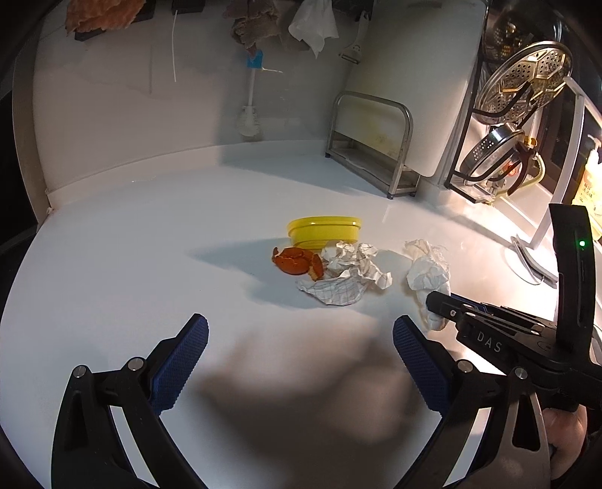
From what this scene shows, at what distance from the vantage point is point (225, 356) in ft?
0.50

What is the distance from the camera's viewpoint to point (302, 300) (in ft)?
0.66

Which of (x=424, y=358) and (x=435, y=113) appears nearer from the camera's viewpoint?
(x=424, y=358)

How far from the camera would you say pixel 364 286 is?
0.19 metres

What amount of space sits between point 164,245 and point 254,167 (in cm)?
25.6

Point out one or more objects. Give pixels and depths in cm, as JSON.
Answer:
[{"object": "yellow oval lid", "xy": [323, 230], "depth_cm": 19.7}, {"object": "leaning white board", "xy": [413, 75], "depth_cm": 26.9}, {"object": "brush", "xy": [250, 113], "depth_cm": 38.2}, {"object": "white tissue", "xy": [428, 267], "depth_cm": 19.1}, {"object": "crumpled checked paper", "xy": [345, 275], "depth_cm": 18.2}, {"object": "orange peel", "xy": [297, 261], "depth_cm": 20.9}]

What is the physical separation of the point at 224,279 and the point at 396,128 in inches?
13.72

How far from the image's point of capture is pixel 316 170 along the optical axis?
0.44 meters

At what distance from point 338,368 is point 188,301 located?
137mm

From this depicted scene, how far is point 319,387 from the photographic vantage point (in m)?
0.14

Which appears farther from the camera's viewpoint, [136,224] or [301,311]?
[136,224]

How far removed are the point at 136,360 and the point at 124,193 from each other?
0.39 m

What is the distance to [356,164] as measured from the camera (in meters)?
0.43

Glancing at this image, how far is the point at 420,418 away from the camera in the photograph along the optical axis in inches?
4.82

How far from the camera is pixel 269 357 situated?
15.7 cm

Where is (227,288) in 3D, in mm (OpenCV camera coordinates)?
(-67, 33, 201)

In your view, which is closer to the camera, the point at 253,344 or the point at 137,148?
the point at 253,344

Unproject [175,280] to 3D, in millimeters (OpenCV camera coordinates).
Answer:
(-121, 27, 199)
